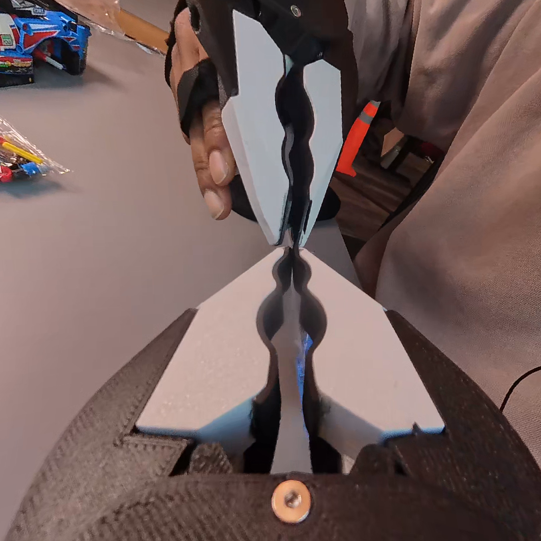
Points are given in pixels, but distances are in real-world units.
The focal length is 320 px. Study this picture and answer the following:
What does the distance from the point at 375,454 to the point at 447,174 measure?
304mm

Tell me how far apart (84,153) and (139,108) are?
0.14 metres

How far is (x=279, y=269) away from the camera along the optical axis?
4.71 inches

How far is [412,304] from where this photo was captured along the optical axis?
0.903 ft

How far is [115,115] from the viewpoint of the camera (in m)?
0.37

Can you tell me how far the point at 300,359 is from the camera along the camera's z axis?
238mm

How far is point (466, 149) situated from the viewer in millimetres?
279

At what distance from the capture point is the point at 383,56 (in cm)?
33.1

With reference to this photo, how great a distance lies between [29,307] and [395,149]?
3523 mm

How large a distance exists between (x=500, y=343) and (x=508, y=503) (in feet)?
0.64

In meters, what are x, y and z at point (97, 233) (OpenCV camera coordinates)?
(-0.123, -0.026, 0.246)

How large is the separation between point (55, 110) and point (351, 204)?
2196mm

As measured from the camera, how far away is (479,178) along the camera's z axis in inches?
10.27

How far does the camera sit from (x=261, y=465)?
17.7 centimetres

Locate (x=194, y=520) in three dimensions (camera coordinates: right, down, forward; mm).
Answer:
(-11, 37, 48)

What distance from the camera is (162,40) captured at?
55.3 cm

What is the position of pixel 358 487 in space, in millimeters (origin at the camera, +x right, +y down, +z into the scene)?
(15, 35, 50)
